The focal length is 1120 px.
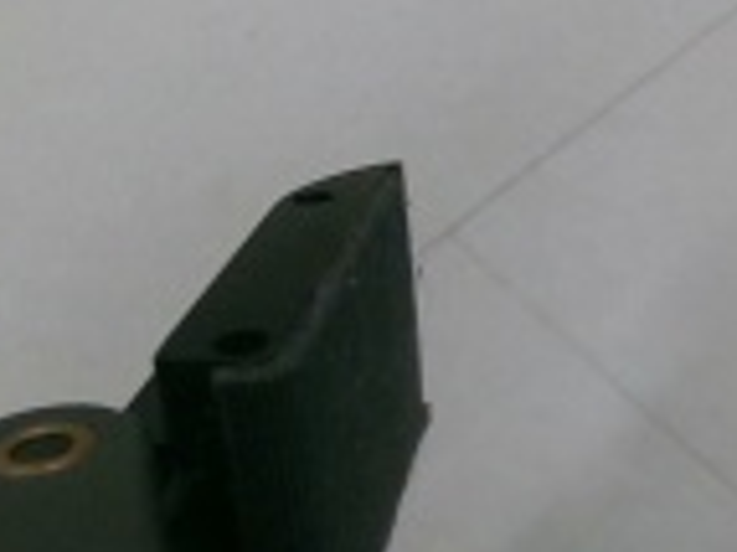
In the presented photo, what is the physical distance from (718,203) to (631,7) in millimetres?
42

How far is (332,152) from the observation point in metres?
0.18

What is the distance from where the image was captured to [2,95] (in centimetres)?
19.3

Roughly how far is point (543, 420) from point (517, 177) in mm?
40

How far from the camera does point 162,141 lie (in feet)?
0.60

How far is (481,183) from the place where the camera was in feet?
0.56

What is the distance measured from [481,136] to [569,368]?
4.2 cm

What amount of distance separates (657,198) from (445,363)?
41 millimetres

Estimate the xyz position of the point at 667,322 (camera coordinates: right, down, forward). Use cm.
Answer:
(4.2, 0.6, 15.3)

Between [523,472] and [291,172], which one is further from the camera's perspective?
[291,172]

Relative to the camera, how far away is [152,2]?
0.655 feet

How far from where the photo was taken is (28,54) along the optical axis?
197mm

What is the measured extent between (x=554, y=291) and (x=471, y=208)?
19mm

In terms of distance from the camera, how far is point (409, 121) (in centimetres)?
17.9

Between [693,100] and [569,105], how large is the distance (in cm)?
2.0

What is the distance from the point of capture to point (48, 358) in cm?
16.5

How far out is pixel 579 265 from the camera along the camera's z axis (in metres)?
0.16

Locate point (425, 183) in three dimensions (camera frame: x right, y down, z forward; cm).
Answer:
(0.9, -1.4, 17.2)

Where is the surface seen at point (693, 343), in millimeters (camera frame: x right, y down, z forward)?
(45, 9, 151)
